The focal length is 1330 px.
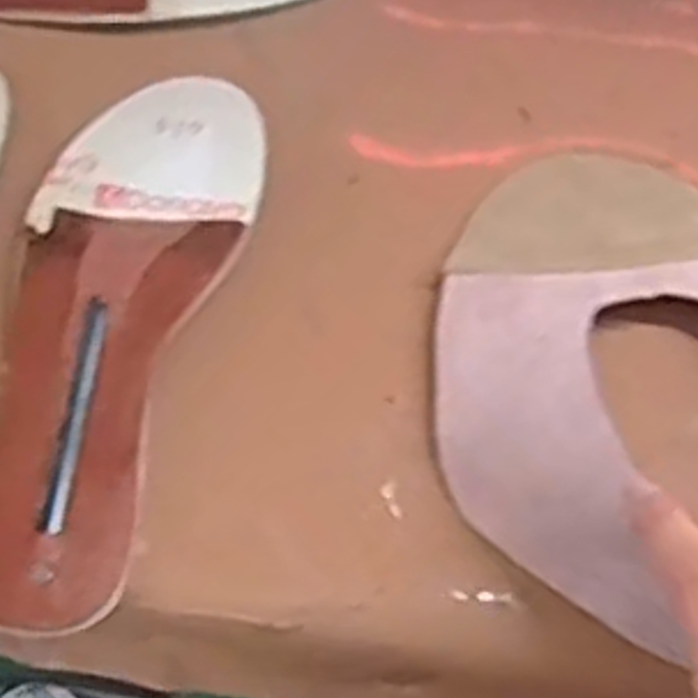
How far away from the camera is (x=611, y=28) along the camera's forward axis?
0.567m

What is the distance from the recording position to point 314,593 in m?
0.414

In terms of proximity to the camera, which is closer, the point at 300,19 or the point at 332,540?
the point at 332,540

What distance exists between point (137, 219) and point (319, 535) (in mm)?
134

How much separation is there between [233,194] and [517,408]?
13.4cm

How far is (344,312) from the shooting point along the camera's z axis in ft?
1.544

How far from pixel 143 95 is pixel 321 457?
0.166m

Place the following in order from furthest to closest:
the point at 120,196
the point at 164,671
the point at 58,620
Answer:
the point at 120,196
the point at 164,671
the point at 58,620

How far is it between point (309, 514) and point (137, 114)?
0.176 metres

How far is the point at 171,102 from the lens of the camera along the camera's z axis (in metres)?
0.515

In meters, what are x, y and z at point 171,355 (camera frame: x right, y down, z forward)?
(-0.060, 0.002, 0.450)

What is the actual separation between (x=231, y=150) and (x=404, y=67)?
0.291 feet

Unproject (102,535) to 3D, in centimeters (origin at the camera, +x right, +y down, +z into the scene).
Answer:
(-7.7, 5.8, 41.2)

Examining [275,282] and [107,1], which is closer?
[275,282]

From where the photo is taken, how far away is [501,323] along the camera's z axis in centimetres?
46.0

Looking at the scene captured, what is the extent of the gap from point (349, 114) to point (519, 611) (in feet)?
0.706

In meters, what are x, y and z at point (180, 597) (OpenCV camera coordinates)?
(-0.052, 0.077, 0.407)

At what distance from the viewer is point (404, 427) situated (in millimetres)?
448

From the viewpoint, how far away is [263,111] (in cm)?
52.4

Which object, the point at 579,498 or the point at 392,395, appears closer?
the point at 579,498

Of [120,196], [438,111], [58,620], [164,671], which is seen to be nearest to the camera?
[58,620]

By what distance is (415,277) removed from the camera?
18.94 inches

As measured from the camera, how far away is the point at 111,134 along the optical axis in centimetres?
50.1
